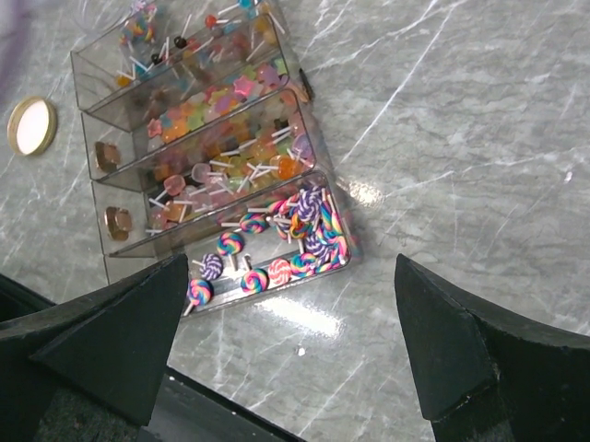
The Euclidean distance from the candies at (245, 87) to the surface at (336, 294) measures 9.0 inches.
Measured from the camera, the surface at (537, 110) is 11.4 inches away.
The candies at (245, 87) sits 14.8 inches from the camera.
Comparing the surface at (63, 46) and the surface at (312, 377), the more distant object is the surface at (63, 46).
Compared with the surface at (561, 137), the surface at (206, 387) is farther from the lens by 3.2 inches.
